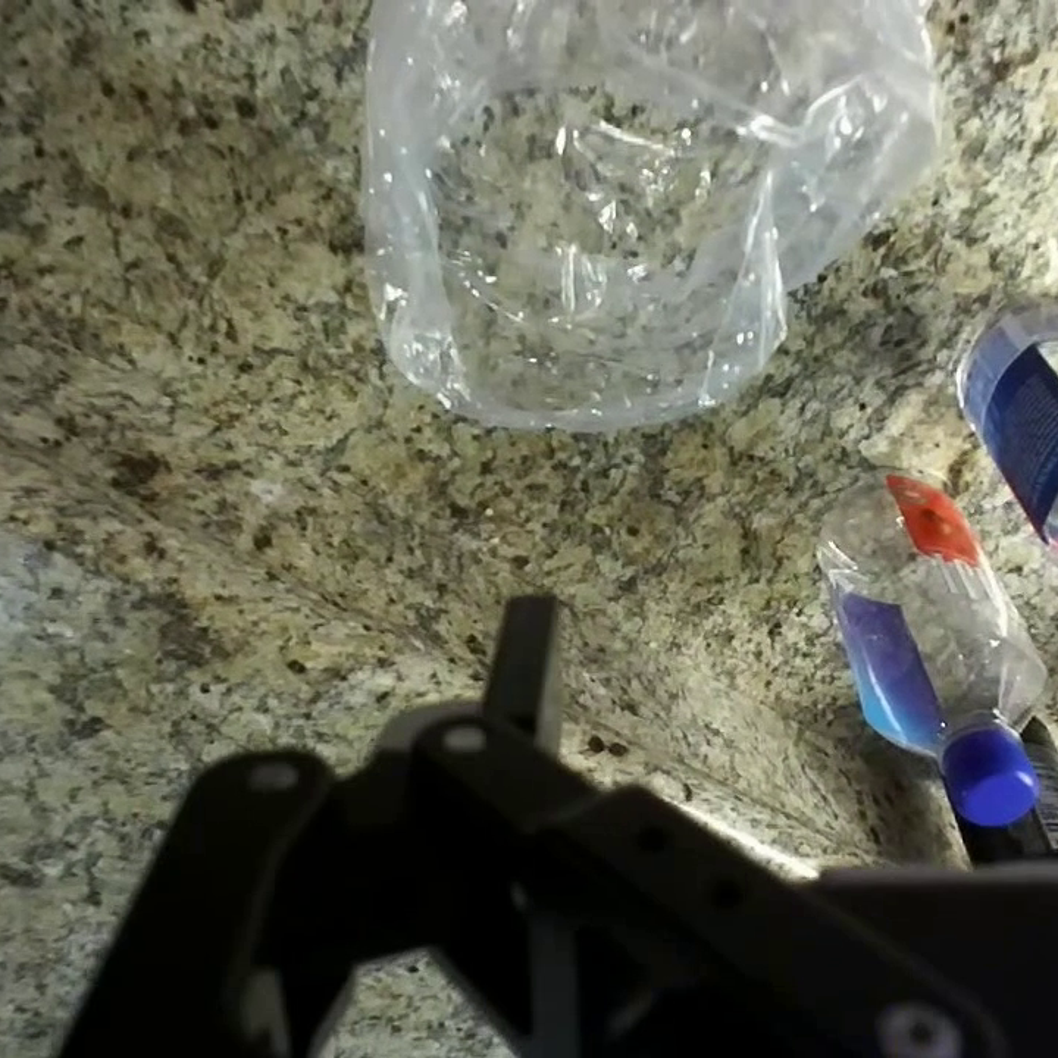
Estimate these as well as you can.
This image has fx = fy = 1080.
Q1. gripper aperture needed for the blue cap located at (x=986, y=769)?
A1. Close to 1.2 inches.

Q2. Estimate the distance from the camera to the blue cap located at (x=986, y=769).
A2. The camera is 14.9 inches from the blue cap located at (x=986, y=769).

